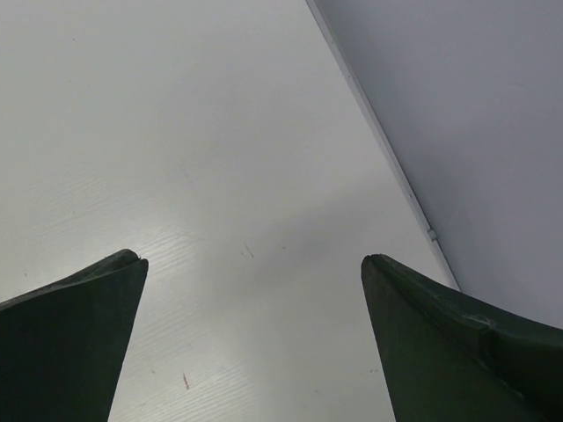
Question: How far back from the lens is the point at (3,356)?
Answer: That's 6.5 cm.

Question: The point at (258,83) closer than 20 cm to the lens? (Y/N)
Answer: N

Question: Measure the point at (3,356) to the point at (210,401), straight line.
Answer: Best guess: 35.5 cm.

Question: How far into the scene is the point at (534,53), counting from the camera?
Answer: 25.1 cm from the camera.

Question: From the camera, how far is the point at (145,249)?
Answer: 38.0 cm, roughly.

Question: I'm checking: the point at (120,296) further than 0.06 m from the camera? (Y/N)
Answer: Y

